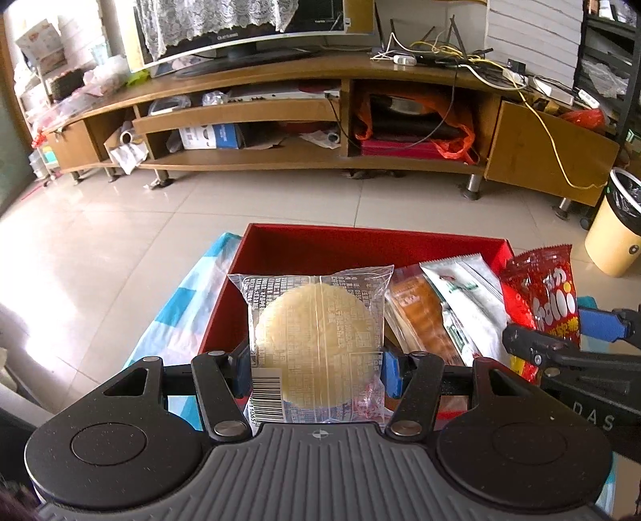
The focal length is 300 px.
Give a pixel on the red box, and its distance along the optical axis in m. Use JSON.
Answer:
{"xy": [361, 245], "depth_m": 0.310}

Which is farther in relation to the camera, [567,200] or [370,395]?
[567,200]

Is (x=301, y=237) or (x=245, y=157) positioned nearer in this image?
(x=301, y=237)

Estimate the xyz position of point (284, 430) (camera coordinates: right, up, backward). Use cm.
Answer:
(-0.8, -3.5, -6.0)

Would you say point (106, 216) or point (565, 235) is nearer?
point (565, 235)

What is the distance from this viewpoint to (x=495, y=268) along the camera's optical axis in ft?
0.974

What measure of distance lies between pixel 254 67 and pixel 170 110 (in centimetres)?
29.4

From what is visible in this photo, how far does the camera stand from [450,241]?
0.959 ft

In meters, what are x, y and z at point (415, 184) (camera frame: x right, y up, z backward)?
(0.312, 0.281, -0.918)

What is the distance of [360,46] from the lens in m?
0.828

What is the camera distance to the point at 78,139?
0.931m

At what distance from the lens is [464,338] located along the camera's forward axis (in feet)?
0.735

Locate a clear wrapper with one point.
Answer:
(317, 341)

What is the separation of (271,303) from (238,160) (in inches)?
33.26

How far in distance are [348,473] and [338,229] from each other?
26.7 centimetres

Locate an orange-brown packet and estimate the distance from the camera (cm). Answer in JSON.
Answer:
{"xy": [421, 317], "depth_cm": 26.1}

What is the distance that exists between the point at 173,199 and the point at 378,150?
0.711 meters

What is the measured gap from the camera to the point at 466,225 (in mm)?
787

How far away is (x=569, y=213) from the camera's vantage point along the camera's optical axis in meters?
0.809

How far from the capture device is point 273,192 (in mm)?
925
